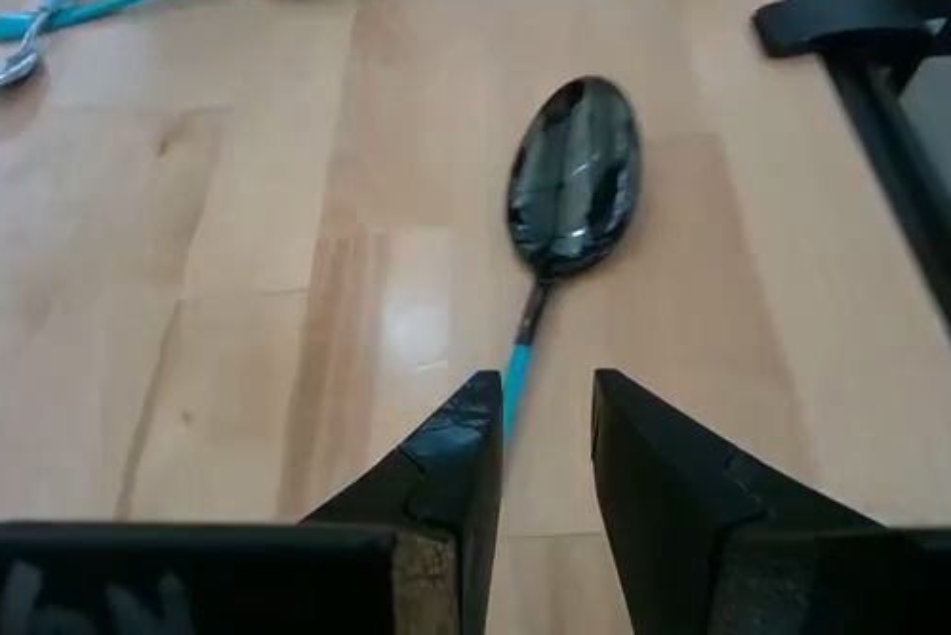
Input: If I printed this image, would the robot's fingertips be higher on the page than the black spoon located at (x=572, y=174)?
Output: No.
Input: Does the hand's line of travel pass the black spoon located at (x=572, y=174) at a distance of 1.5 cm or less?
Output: No.
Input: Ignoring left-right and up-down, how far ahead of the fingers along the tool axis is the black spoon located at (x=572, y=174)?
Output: 89 mm.
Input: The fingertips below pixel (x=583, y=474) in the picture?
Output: No.
